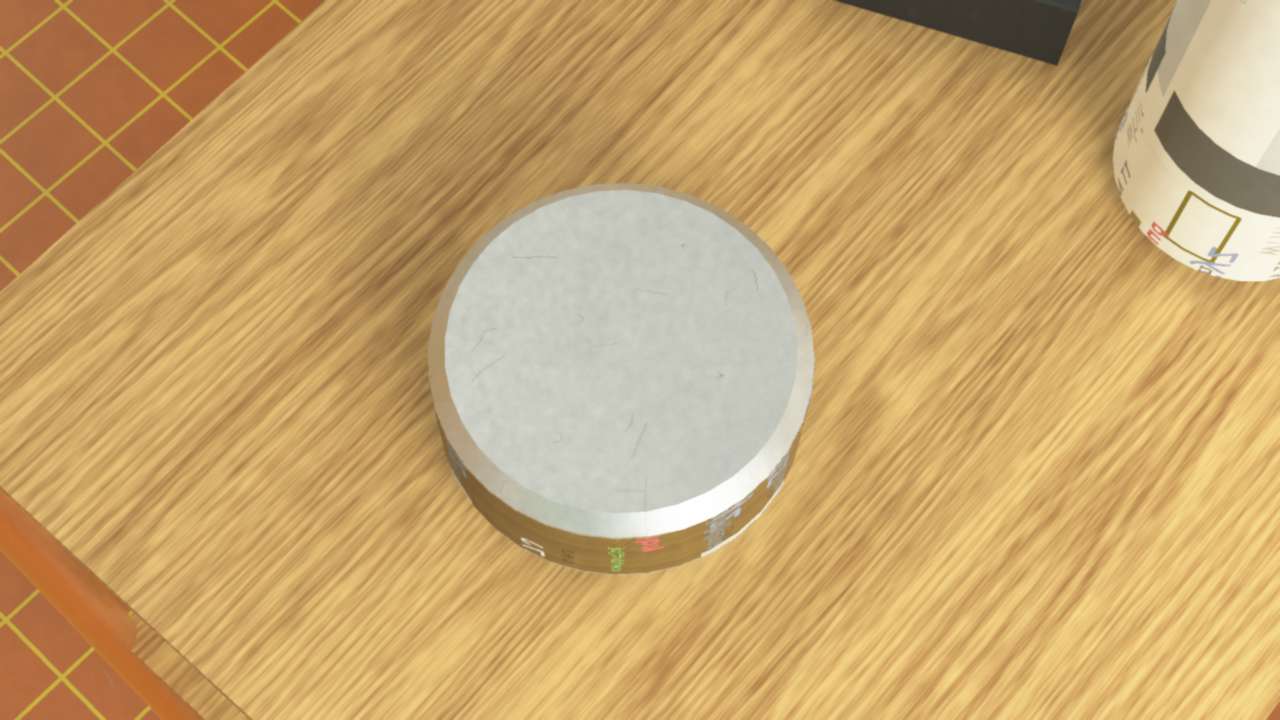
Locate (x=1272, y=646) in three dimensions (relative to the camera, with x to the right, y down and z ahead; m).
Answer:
(0.141, 0.064, 0.434)

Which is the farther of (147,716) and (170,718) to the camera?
(147,716)

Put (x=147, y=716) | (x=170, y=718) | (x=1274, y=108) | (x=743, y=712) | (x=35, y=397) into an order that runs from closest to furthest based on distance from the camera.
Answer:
(x=1274, y=108) → (x=743, y=712) → (x=35, y=397) → (x=170, y=718) → (x=147, y=716)

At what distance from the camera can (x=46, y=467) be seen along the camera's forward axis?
1.468ft

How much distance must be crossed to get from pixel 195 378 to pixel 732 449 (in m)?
0.132

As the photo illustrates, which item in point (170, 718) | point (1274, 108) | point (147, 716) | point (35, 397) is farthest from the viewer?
point (147, 716)

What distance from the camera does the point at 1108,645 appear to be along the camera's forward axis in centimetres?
43.3

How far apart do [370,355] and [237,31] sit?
598mm

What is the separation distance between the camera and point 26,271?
46.7 centimetres

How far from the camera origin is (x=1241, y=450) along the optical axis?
452 millimetres

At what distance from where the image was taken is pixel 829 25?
0.497 metres

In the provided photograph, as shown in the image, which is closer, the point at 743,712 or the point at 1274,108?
the point at 1274,108

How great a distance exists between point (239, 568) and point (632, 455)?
0.316 ft

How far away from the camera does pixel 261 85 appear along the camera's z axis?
489 mm

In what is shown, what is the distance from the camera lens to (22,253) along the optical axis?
0.961 metres

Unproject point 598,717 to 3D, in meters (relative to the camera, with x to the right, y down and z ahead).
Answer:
(-0.009, 0.078, 0.426)

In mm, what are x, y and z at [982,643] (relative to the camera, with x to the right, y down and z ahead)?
(76, 63, 433)

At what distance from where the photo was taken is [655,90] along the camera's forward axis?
0.489 meters

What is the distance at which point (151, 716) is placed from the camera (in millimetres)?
871

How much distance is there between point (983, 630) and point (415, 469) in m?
0.134

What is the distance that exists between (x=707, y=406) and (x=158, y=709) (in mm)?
379

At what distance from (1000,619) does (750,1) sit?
6.77 inches
